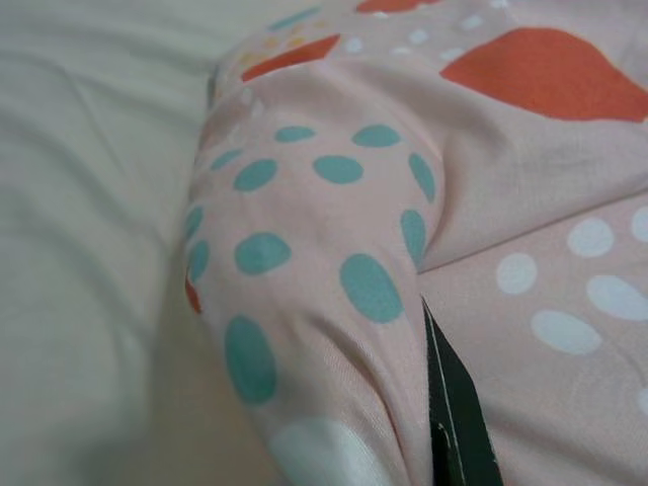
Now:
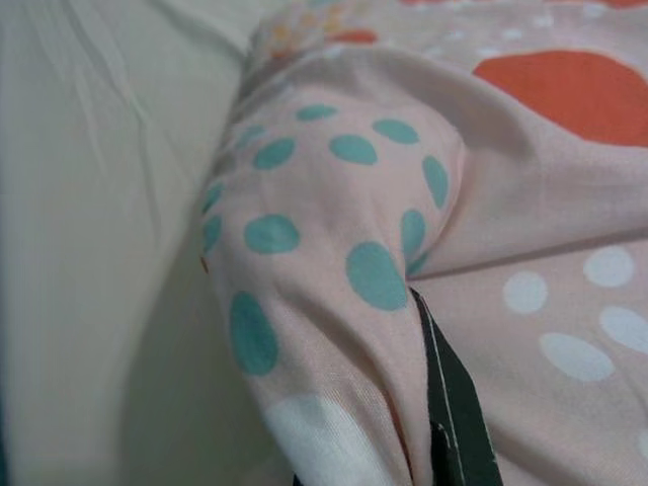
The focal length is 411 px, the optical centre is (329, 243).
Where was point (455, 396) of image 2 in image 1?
on the gripper
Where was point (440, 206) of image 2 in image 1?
moved
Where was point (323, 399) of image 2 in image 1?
moved
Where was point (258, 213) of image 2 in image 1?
moved
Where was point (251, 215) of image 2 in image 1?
moved
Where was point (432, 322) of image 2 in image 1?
on the gripper
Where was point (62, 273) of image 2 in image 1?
out of view
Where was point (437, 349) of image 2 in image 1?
on the gripper
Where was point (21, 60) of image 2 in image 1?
out of view
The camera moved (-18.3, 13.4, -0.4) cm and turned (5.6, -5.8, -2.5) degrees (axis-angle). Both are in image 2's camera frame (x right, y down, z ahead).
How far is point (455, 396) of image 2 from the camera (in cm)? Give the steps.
In image 1: it moves with the camera, so can't triangulate
Depth by eye ≈ 6.9 cm
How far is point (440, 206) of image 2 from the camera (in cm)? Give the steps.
In image 1: it moved, so can't triangulate
Depth by eye ≈ 10.1 cm
